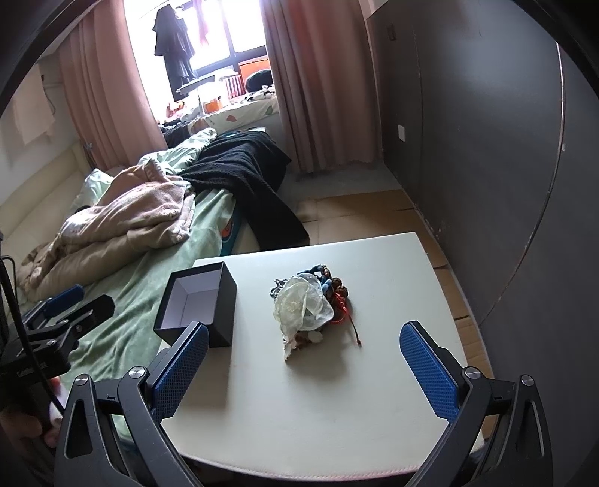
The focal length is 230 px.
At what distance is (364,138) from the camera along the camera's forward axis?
1.42m

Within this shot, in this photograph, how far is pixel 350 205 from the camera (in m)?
1.28

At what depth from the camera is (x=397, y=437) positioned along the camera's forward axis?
0.17 m

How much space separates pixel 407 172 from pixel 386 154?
1.293ft

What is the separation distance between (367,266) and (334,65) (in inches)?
56.40

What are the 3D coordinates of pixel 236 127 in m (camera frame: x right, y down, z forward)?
(-0.495, -0.969, 1.472)

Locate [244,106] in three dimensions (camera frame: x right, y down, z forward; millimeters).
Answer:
(-424, -1102, 1379)

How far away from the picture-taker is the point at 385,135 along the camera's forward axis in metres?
1.38

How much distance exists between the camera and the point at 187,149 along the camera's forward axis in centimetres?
105.1

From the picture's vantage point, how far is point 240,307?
342 millimetres

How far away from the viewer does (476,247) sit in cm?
61.8

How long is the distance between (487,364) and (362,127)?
4.942 feet

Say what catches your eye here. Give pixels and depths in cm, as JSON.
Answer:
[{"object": "box", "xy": [197, 309], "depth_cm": 34.8}]

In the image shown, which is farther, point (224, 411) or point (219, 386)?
point (219, 386)

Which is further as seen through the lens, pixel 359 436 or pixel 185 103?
pixel 185 103

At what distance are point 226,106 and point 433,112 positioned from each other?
5.352ft

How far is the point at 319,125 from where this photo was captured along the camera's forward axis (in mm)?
1375

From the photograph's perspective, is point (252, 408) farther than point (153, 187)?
No
